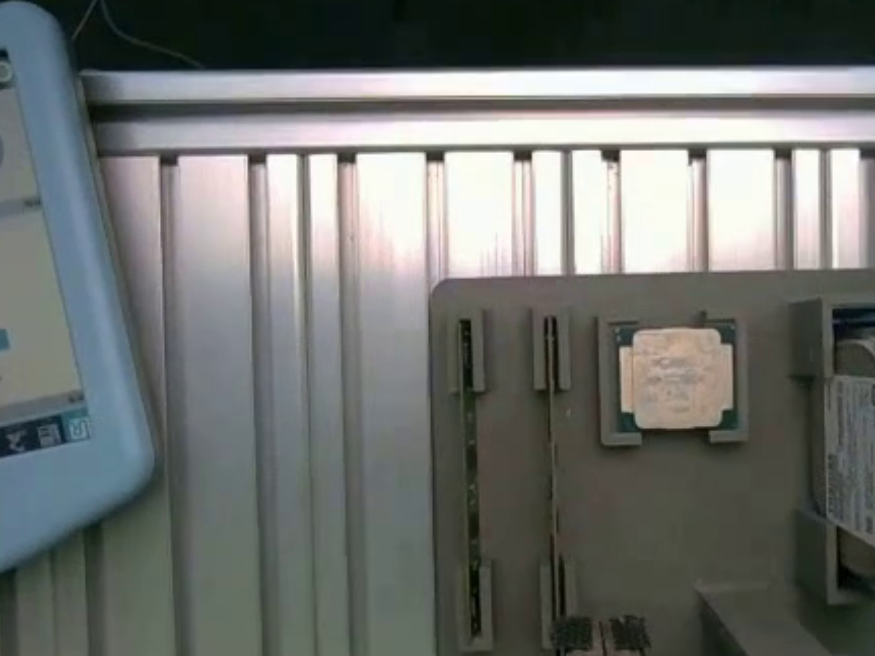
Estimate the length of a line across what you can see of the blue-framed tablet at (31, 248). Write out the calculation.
Real size ~ 22.4 cm
Edge pixels: (31, 7), (31, 553)
Apparent size = 553 - 7 = 546 px
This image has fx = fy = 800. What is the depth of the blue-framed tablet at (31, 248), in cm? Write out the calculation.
Distance from the camera = focal length * real size / apparent size = 800 * 22.4 / 546 = 32.8 cm
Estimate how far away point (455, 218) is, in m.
0.362
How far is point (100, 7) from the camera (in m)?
1.164
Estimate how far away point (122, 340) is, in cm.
32.9
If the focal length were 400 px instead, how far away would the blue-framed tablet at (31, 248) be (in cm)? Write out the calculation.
Distance from the camera = focal length * real size / apparent size = 400 * 22.4 / 546 = 16.4 cm
